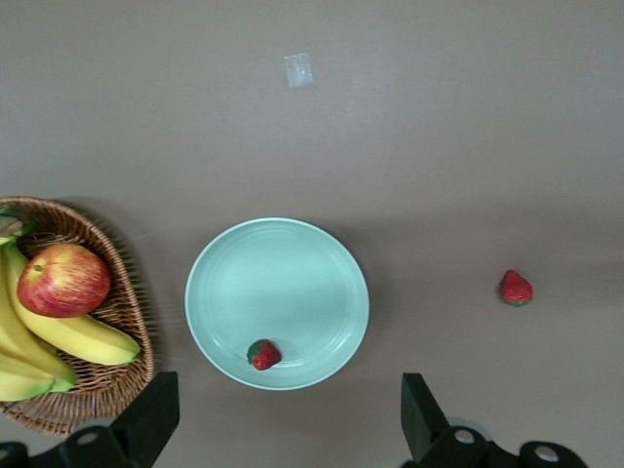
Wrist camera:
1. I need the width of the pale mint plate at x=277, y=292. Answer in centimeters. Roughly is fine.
20cm
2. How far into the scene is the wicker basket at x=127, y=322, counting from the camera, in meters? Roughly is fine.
0.42m
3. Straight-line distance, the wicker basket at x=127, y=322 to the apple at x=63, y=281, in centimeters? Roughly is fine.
9cm
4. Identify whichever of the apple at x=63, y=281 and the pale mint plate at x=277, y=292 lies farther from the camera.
the pale mint plate
